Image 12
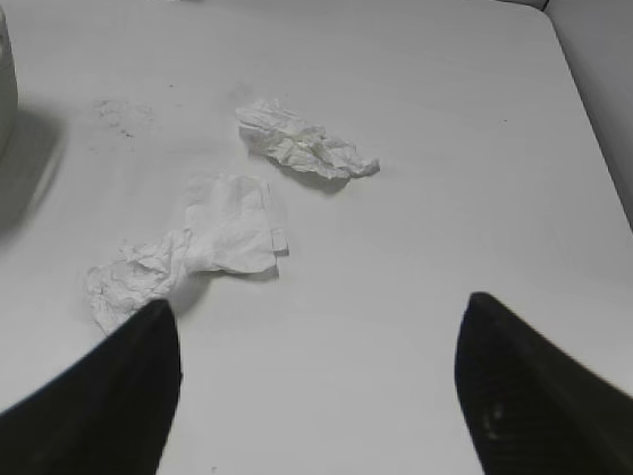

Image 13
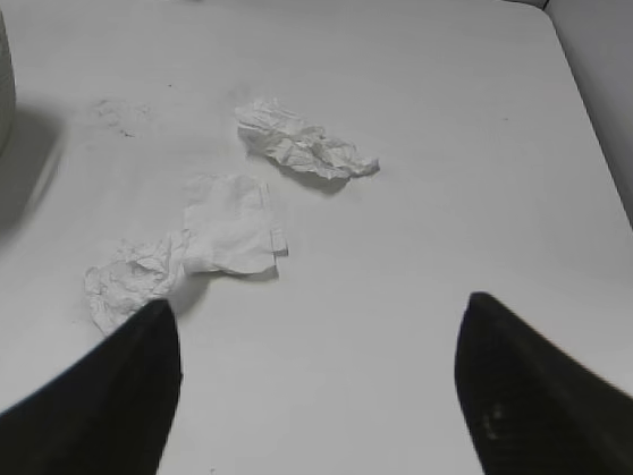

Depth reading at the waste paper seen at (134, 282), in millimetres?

343 millimetres

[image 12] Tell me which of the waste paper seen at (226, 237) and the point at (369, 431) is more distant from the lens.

the waste paper seen at (226, 237)

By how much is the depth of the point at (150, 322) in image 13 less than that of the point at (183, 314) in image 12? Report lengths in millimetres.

242 millimetres

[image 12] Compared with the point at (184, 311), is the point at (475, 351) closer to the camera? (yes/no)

yes

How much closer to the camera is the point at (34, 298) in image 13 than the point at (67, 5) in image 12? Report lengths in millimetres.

187 millimetres

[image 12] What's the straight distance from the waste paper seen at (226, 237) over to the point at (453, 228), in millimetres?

166 millimetres

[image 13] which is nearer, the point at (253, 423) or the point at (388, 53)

the point at (253, 423)

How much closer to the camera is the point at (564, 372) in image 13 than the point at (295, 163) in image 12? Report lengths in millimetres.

341 millimetres

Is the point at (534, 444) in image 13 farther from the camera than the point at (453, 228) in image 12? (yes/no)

no

